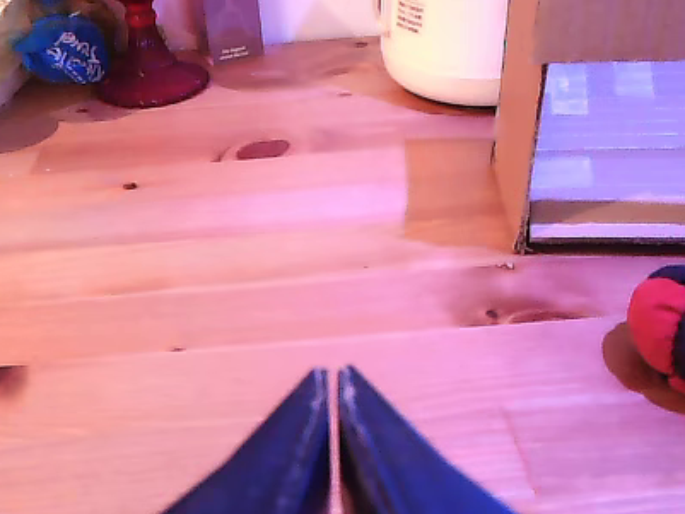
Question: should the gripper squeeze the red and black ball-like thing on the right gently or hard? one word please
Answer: gently

Question: Depth reading at pixel [436, 369]?
Answer: about 33.3 cm

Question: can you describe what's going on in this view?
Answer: a gripper with dark blue fingers is pointing out over a wooden surface with visible knots. there's a cardboard box and a white container towards the right, with part of a soft-looking red and black object at the right edge. at the back left there's a dark red stand-like object and something blue with white writing on it.

Question: What's the spatial distance between pixel [436, 369] and the bare wooden table at [127, 320]?
Answer: about 14.9 cm

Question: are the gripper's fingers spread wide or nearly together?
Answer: nearly together

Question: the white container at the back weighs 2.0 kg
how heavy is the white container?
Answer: 2.0 kg

Question: Say the depth of the bare wooden table at [127, 320].
Answer: about 36.9 cm

